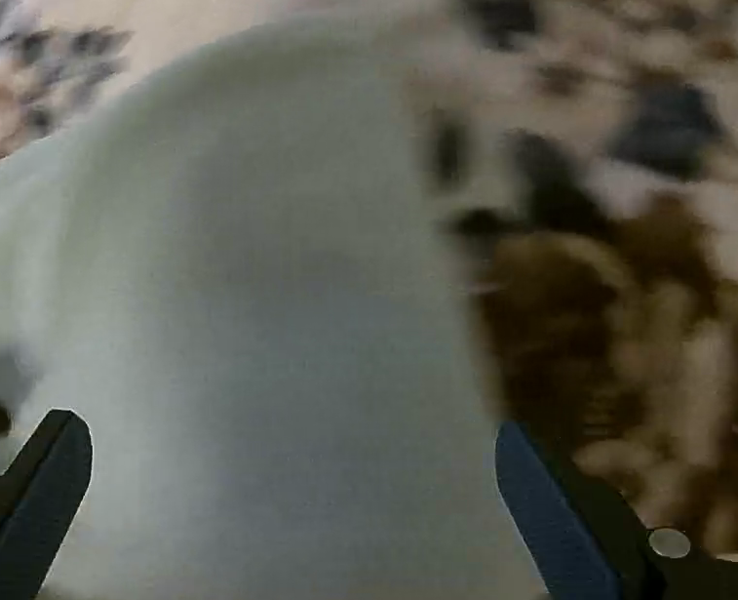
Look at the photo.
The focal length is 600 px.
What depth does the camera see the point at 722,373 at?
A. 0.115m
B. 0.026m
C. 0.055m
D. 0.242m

D. 0.242m

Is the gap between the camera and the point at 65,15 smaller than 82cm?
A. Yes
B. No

A. Yes

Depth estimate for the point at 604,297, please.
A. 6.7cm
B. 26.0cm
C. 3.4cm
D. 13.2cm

B. 26.0cm

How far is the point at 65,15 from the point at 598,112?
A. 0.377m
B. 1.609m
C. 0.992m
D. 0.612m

A. 0.377m

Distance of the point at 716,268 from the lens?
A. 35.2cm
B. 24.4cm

B. 24.4cm

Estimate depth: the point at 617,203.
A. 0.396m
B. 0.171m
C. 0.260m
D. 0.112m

C. 0.260m

